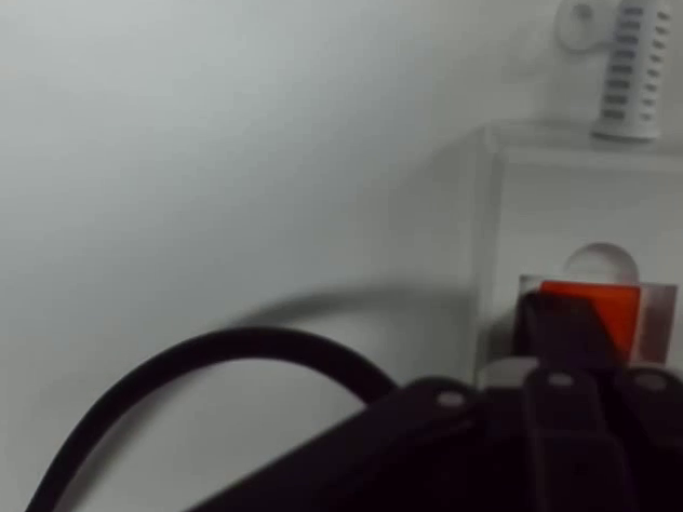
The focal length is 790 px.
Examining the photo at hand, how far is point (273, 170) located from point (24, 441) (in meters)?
0.11

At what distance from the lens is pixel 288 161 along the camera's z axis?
0.20 meters

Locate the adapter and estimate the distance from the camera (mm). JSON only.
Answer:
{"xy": [544, 203], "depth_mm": 157}

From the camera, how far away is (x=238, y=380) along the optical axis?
0.22 metres

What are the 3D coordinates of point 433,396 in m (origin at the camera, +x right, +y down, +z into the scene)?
(0.014, 0.021, 0.118)

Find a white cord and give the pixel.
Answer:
(641, 50)

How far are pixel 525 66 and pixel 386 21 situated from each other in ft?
0.11

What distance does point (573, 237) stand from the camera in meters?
0.16

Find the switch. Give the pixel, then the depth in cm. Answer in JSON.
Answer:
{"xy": [616, 308], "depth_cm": 16.2}

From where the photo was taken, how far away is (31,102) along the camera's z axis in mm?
205

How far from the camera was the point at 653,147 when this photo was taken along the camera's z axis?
0.16 m

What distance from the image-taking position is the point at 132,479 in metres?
0.24

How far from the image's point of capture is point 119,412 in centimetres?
19.5

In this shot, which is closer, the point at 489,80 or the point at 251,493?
the point at 251,493

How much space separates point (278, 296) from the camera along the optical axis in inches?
8.41

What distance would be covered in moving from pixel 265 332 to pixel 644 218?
0.267ft

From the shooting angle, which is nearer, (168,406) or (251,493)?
(251,493)

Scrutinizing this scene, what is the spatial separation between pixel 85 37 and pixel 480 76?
96 millimetres

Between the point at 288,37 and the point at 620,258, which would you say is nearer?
the point at 620,258

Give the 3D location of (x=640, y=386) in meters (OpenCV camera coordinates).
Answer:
(0.048, 0.021, 0.123)
